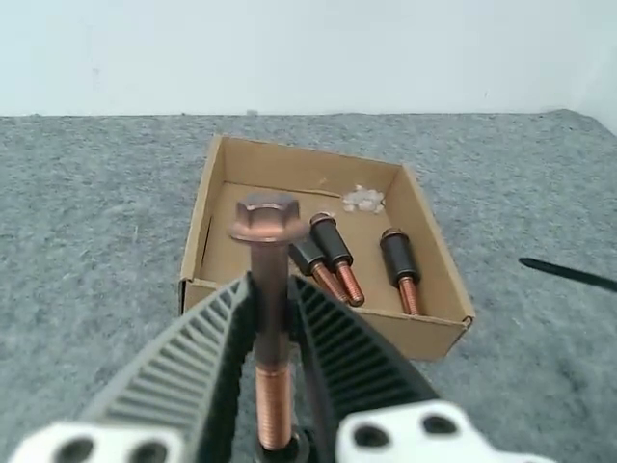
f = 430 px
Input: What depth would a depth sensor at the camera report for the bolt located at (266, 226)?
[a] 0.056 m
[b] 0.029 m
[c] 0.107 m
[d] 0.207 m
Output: [c]
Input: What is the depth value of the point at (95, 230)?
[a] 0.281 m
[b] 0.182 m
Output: [a]
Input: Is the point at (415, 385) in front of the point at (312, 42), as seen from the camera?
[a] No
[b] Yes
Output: [b]
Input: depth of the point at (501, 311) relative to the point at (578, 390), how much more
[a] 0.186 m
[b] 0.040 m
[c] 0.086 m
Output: [b]
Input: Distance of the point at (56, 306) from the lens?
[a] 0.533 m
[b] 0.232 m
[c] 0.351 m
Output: [b]
